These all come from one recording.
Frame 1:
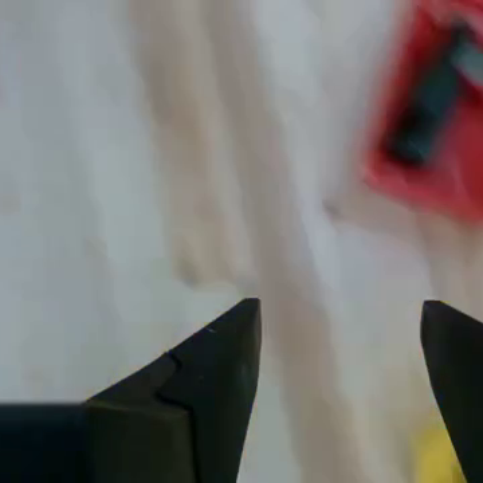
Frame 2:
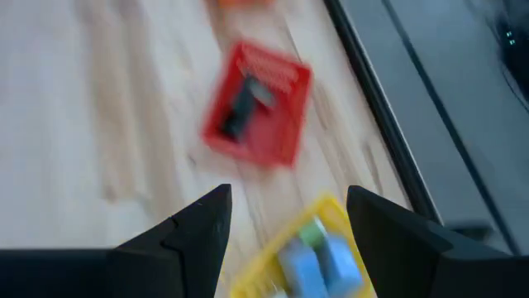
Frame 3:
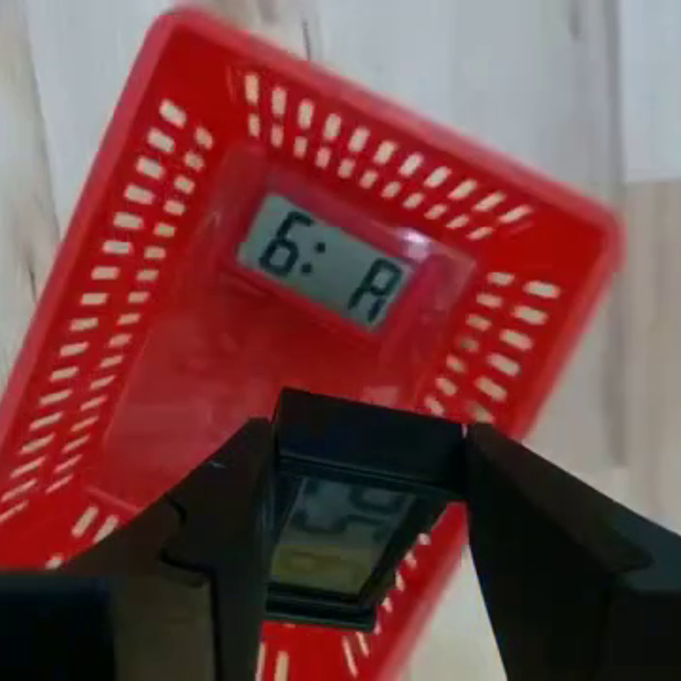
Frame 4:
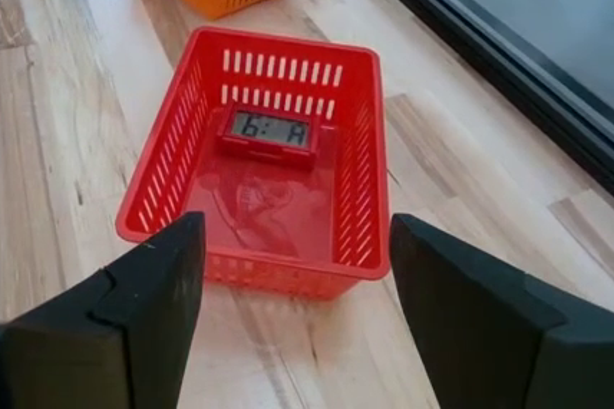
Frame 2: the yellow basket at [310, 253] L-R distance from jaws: 3.8 cm to the right.
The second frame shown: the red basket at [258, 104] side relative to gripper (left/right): Left.
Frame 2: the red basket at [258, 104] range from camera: 38.3 cm.
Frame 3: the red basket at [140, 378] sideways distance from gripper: 6.5 cm to the left.
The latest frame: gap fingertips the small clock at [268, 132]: 18.4 cm.
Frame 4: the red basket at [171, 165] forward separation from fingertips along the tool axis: 13.0 cm.
